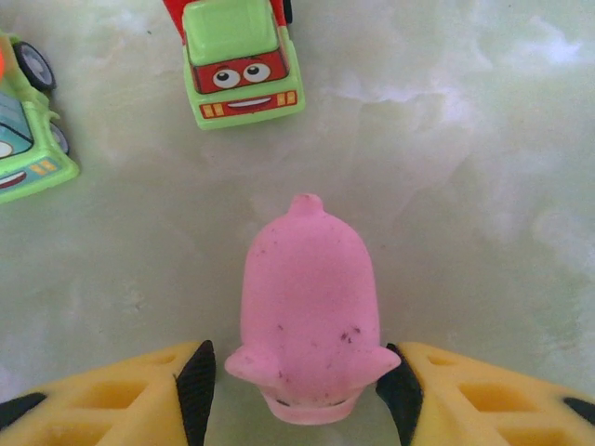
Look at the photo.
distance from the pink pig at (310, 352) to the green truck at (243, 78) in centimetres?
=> 6.4
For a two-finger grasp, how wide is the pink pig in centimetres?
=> 3.7
